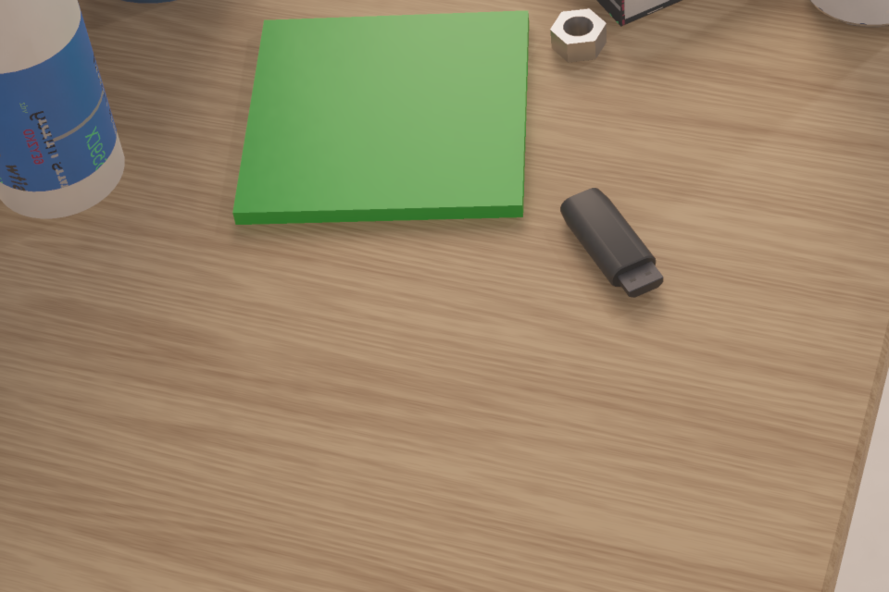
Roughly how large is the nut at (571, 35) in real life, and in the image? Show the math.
Real size ≈ 2.2 cm
Edges: (551, 37), (606, 34)
Apparent size = sqrt((606 - 551)^2 + (37 - 34)^2) = 55 px
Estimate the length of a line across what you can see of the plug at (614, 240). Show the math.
Real size ≈ 1.8 cm
Edges: (592, 257), (632, 227)
Apparent size = sqrt((632 - 592)^2 + (257 - 227)^2) = 50 px
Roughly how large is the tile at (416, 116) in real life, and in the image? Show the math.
Real size ≈ 10.8 cm
Edges: (248, 121), (525, 113)
Apparent size = sqrt((525 - 248)^2 + (121 - 113)^2) = 277 px
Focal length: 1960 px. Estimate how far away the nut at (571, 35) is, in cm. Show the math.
Distance = focal length * real size / apparent size = 1960 * 2.2 / 55 = 78.4 cm
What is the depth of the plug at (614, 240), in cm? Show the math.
Distance = focal length * real size / apparent size = 1960 * 1.8 / 50 = 70.6 cm
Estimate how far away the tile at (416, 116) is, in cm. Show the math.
Distance = focal length * real size / apparent size = 1960 * 10.8 / 277 = 76.4 cm
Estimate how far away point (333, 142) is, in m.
0.752
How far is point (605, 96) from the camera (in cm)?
76.5
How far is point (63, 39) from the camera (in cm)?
69.6
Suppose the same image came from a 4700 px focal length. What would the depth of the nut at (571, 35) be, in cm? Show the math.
Distance = focal length * real size / apparent size = 4700 * 2.2 / 55 = 188.0 cm
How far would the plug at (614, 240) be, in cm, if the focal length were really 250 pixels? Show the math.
Distance = focal length * real size / apparent size = 250 * 1.8 / 50 = 9.0 cm
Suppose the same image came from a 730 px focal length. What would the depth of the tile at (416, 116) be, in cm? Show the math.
Distance = focal length * real size / apparent size = 730 * 10.8 / 277 = 28.5 cm
